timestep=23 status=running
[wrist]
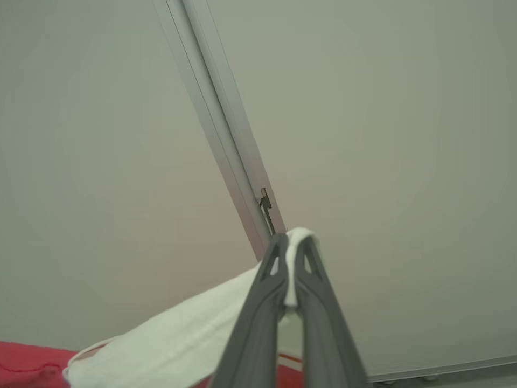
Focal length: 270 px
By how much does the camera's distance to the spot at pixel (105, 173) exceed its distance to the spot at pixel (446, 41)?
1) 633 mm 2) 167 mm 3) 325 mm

2) 167 mm

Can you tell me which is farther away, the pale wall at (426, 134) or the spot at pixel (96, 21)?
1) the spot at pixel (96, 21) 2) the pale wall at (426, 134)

1) the spot at pixel (96, 21)

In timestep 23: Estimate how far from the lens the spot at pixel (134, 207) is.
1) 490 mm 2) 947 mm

1) 490 mm

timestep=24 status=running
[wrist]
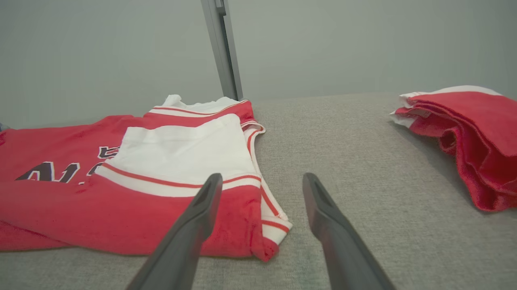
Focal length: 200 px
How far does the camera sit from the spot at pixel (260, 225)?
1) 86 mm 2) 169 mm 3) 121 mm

3) 121 mm

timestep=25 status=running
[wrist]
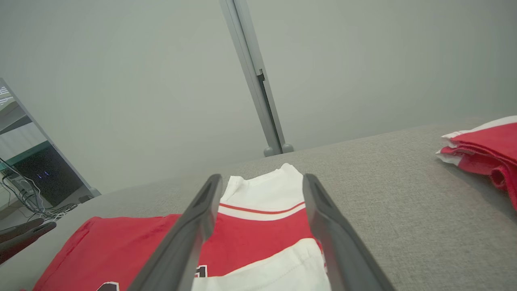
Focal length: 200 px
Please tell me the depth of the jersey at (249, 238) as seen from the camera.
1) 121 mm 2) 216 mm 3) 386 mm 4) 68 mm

2) 216 mm

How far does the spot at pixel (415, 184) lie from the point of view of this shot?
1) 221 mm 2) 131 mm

1) 221 mm

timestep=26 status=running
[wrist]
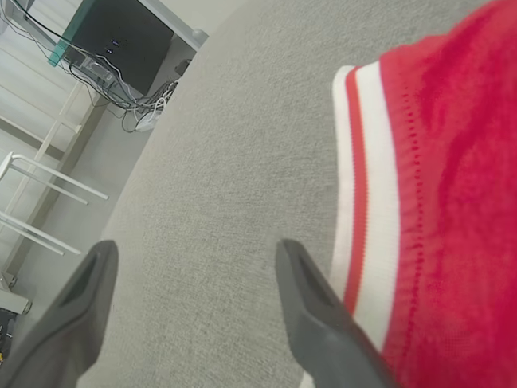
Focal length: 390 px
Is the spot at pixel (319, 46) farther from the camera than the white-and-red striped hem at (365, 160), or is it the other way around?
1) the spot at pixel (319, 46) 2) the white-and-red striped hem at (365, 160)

1) the spot at pixel (319, 46)

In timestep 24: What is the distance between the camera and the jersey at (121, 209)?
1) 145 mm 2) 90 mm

1) 145 mm

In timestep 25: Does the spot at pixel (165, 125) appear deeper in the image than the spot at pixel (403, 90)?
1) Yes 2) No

1) Yes

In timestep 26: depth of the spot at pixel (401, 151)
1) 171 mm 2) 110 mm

2) 110 mm

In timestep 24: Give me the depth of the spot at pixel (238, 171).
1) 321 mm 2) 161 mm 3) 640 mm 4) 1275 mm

2) 161 mm

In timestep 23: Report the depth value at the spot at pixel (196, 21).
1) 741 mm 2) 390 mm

2) 390 mm

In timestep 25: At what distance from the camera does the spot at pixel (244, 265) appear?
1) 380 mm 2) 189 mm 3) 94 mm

2) 189 mm

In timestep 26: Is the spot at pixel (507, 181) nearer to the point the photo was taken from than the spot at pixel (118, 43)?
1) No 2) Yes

2) Yes

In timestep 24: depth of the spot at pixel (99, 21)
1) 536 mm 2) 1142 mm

1) 536 mm

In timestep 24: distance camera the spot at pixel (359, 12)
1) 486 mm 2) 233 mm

1) 486 mm

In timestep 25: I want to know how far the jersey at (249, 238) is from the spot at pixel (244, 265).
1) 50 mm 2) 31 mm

2) 31 mm

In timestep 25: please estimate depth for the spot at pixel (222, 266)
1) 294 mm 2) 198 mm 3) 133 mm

2) 198 mm

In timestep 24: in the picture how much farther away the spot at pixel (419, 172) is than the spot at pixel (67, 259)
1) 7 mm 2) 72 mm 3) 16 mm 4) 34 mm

4) 34 mm

